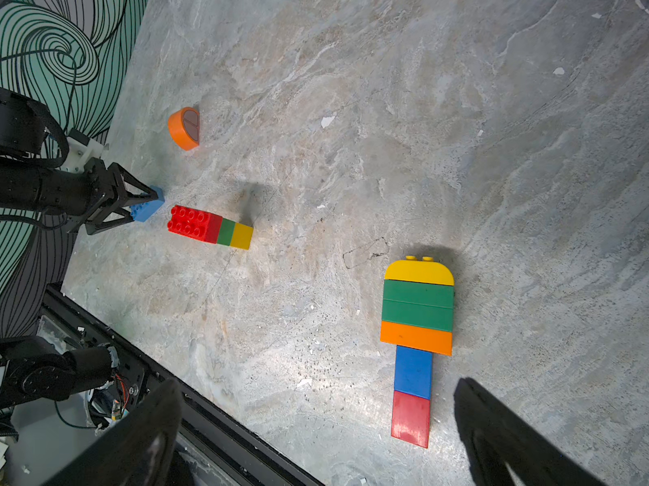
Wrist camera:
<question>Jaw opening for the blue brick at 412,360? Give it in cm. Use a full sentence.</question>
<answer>From the image, the width of the blue brick at 412,360 is estimated at 3.2 cm.</answer>
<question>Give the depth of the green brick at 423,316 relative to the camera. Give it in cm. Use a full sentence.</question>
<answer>The estimated depth of the green brick at 423,316 from the camera is 25.9 cm.</answer>
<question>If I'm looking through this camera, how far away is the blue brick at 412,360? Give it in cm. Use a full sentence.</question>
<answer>The distance between the lens and the blue brick at 412,360 is 25.8 cm.</answer>
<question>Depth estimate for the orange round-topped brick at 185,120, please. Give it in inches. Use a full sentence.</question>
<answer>The orange round-topped brick at 185,120 appears at a camera distance of 18.3 in.</answer>
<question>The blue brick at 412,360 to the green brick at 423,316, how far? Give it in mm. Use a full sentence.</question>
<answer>The actual distance between the blue brick at 412,360 and the green brick at 423,316 is close to 40 mm.</answer>
